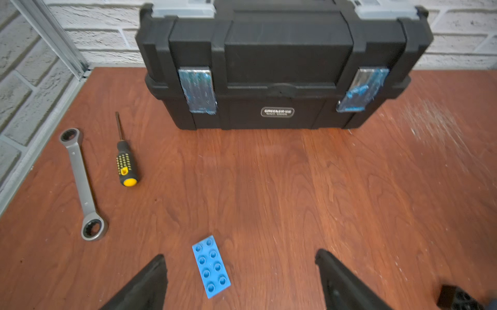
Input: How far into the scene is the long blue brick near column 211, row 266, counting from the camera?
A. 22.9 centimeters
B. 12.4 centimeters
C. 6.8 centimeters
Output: A
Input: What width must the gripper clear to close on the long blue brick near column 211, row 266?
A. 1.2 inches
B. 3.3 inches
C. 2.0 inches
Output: A
